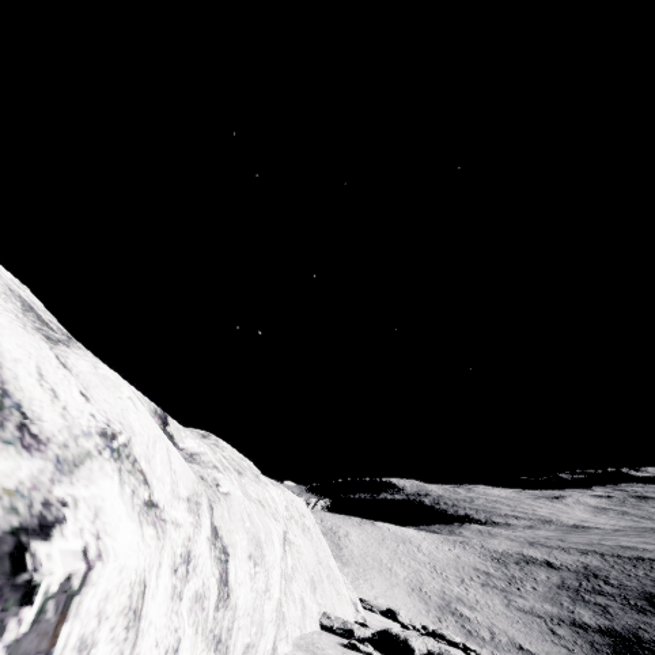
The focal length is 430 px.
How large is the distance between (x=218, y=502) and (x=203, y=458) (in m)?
0.84

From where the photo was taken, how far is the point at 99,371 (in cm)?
318

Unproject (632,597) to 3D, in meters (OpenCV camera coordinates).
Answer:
(47.52, 42.39, 64.88)

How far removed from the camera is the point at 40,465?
6.58 feet

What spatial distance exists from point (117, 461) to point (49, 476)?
0.47 meters

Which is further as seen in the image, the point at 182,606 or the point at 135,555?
the point at 182,606

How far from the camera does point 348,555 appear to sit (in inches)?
2582

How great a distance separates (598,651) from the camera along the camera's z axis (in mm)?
49724

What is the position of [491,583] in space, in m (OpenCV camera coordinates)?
(27.19, 42.98, 69.13)

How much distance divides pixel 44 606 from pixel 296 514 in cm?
975

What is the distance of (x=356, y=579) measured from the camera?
56.8 m

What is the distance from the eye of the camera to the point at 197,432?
29.6 feet

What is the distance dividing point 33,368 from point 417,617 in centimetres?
6204

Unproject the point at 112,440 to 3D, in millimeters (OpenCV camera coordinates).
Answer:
(-1283, 689, 2516)

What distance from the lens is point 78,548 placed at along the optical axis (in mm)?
1907

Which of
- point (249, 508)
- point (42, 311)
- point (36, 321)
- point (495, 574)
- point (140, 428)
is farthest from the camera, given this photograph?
point (495, 574)

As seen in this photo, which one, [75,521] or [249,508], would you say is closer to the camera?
[75,521]

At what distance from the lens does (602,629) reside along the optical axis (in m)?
54.8

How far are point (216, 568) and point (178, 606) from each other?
2.36 ft

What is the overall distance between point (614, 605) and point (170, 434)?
83.2m

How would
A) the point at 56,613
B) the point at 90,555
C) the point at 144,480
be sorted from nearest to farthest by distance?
the point at 56,613 → the point at 90,555 → the point at 144,480

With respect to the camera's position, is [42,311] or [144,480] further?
[42,311]

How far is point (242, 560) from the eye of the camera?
408 cm
